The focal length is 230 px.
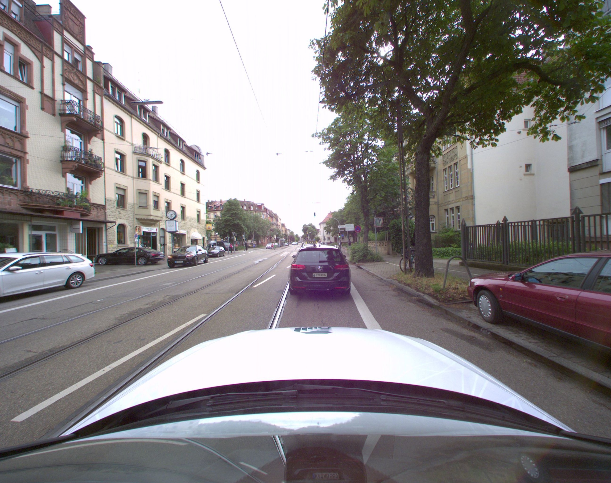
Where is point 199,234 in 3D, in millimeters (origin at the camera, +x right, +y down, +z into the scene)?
(-17859, -846, 37053)

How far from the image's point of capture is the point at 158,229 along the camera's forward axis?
27.7 meters

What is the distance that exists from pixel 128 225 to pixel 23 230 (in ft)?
22.1

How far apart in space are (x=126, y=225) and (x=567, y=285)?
2945cm

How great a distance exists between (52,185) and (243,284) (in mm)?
18268

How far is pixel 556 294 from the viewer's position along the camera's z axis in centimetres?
314

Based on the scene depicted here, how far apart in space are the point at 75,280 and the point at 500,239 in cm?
1770

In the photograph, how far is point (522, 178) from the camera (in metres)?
19.7

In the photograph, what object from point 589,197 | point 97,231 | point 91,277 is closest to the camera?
point 91,277

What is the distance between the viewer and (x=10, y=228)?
17131mm

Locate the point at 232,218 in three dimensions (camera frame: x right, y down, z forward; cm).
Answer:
(-1962, -536, 5828)

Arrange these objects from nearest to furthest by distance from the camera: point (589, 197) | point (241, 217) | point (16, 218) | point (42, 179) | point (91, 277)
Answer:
1. point (91, 277)
2. point (589, 197)
3. point (16, 218)
4. point (42, 179)
5. point (241, 217)

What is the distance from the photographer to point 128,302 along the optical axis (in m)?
6.42

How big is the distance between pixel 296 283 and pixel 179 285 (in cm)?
566

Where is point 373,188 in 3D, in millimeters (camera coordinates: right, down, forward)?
(4269, -3407, 15338)

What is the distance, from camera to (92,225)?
1910cm

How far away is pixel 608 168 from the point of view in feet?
35.3

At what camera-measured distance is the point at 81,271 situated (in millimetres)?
9396

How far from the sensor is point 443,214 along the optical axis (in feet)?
76.4

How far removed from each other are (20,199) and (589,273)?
24632 mm

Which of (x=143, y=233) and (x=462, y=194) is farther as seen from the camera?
(x=143, y=233)

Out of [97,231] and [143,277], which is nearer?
[143,277]

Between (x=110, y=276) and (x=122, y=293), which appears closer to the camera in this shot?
(x=122, y=293)
